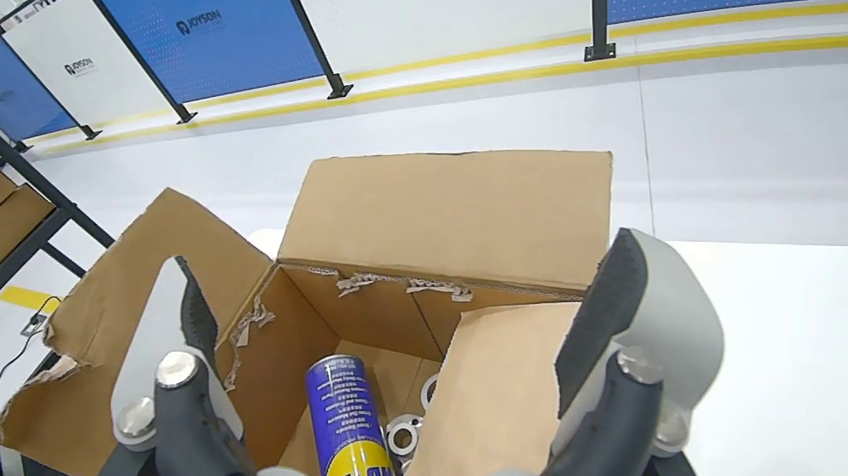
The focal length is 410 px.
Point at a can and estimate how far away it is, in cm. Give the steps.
Position in the image: (354, 461)
Edge pixels: (315, 441), (378, 424)
Apparent span = √((378 - 315)² + (441 - 424)²) = 65 px
Actual span ≈ 6.1 cm
Depth = focal length · actual span / apparent span = 410 · 6.1 / 65 = 38.5 cm
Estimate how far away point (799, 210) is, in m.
1.11
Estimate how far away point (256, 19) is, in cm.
230.3
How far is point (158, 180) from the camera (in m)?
2.52
